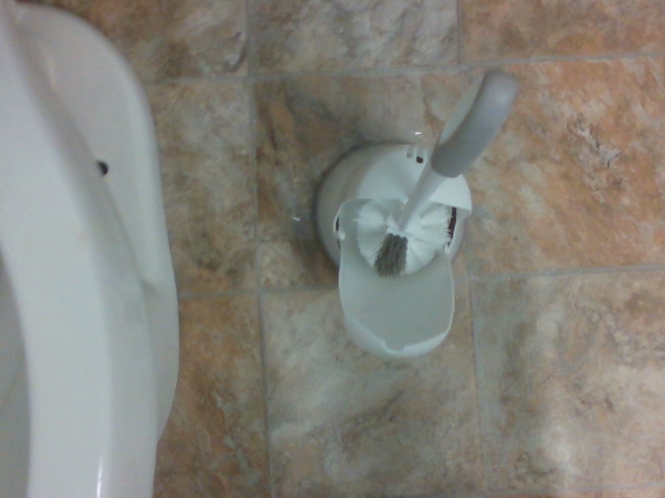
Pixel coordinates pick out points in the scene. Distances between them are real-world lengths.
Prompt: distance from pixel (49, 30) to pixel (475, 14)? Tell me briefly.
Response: Around 390 mm, point to point.

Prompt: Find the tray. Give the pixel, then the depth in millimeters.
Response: I can't see the tray here.

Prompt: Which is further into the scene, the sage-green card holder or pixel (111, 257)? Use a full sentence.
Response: I don't see any sage-green card holder in this image.

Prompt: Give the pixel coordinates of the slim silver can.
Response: I can't answer that: there isn't a slim silver can in the photo.

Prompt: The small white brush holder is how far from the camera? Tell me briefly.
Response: It's roughly 632 mm from the lens.

